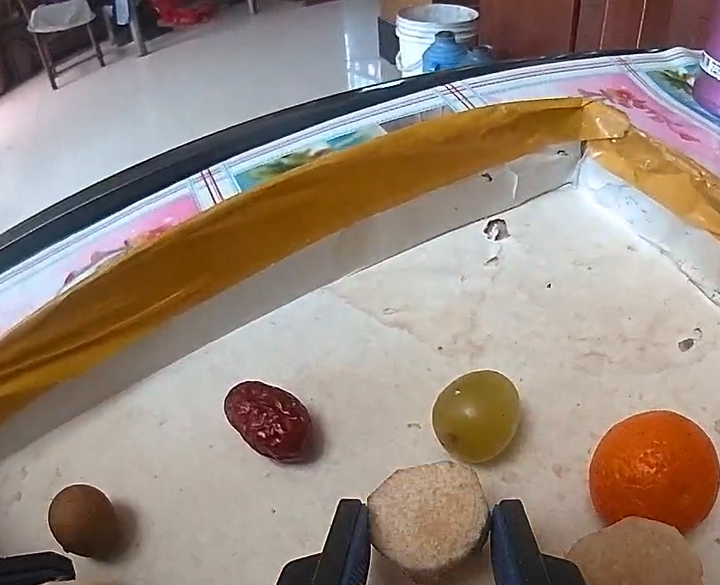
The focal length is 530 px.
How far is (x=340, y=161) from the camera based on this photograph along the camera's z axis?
16.8 cm

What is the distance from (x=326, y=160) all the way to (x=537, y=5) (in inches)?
55.85

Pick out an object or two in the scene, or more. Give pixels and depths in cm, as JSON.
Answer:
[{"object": "green grape", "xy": [476, 415], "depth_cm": 13.0}, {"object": "foam tray", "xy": [600, 321], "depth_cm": 16.8}, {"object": "small brown round fruit", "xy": [82, 520], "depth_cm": 12.0}, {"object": "red date", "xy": [267, 420], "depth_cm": 14.2}, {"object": "whole orange", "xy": [654, 458], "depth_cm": 10.5}]

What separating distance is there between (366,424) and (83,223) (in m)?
0.199

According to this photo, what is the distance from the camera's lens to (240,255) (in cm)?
16.8

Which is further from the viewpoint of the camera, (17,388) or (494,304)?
(494,304)

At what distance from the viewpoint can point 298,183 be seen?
0.540 ft

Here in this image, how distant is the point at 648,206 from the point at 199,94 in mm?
2511

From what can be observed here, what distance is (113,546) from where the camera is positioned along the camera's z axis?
0.131 m

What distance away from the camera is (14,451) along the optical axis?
155 mm

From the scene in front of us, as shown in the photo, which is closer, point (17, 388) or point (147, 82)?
point (17, 388)

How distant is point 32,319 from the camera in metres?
0.140

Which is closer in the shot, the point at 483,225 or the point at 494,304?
the point at 494,304

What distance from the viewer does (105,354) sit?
6.22 inches

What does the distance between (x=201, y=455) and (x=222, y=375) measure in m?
0.029

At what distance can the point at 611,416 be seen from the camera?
0.144 m

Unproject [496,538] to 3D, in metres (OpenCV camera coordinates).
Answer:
(0.028, 0.051, 0.100)

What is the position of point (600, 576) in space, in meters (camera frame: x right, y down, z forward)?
(0.049, 0.058, 0.089)
